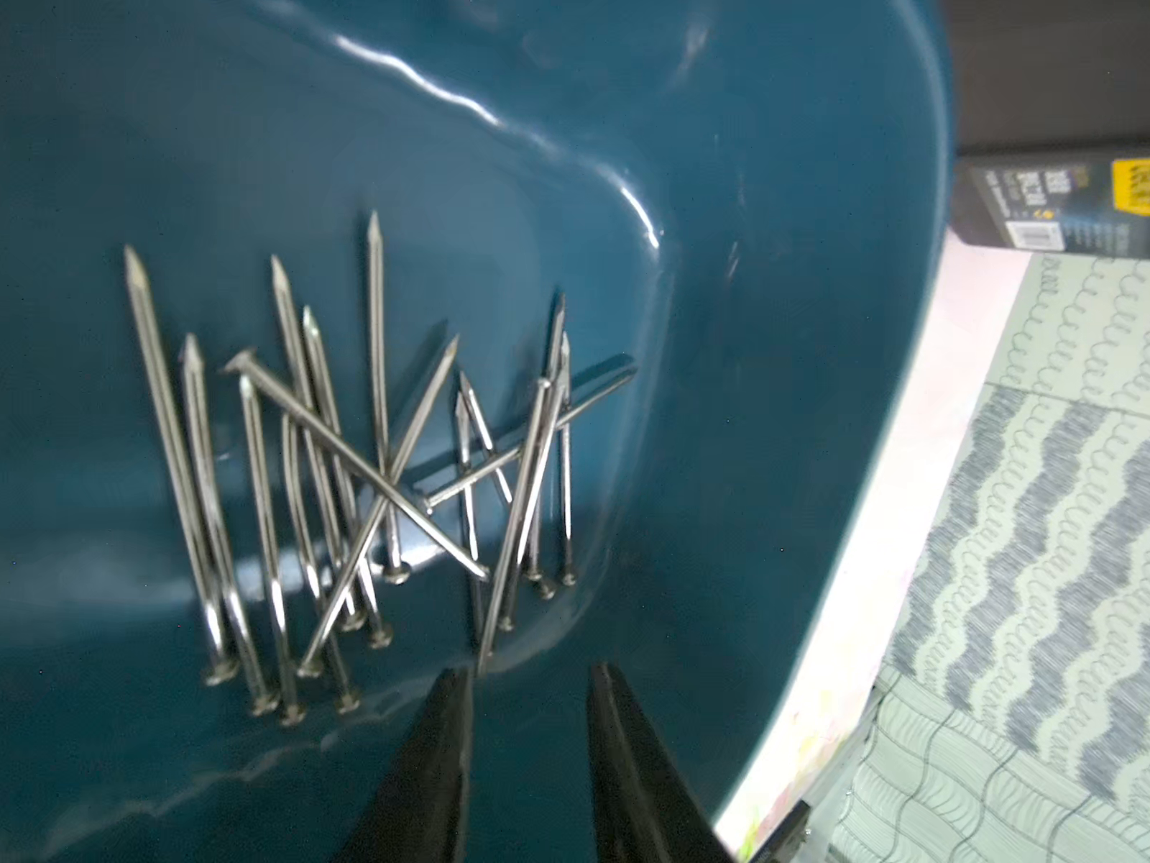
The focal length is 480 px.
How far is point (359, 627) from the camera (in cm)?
11.2
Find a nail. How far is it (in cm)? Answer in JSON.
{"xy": [220, 669], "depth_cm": 9.4}
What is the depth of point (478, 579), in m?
0.13
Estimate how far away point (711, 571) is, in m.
0.14
